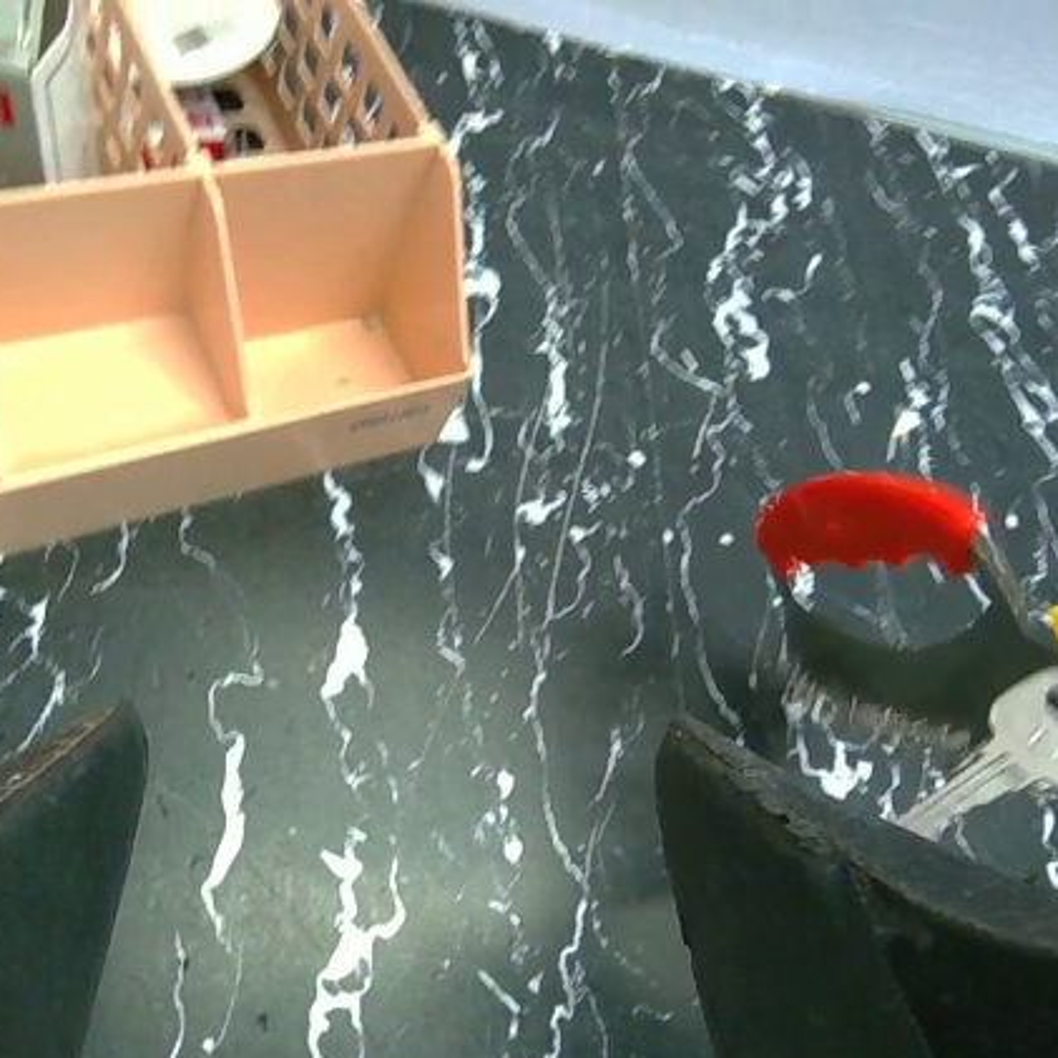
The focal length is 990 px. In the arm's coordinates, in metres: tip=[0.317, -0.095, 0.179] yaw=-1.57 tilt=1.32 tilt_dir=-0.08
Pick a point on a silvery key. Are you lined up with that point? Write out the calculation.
Silvery key: at (1029, 737)
Where the gripper would land if it went straight down: (249, 902)
Gap right in the image ~ 0.170 m
Gap up in the image ~ 0.027 m
Image right, in the arm's axes = (cos(yaw), sin(yaw)) = (cos(-1.57), sin(-1.57)) = (0.001, -1.000)
Image up, in the arm's axes = (-sin(yaw), cos(yaw)) = (1.000, 0.001)
Move = gap right * image right + gap up * image up = 0.170 * (0.001, -1.000) + 0.027 * (1.000, 0.001) = (0.027, -0.170) m
Goal = tip + move = (0.317, -0.095) + (0.027, -0.170) = (0.344, -0.265) m
Length of the move = sqrt(0.027**2 + (-0.170)**2) = 0.172 m
Lined up (within 0.02 m)? 0.172 >= 0.02, so no
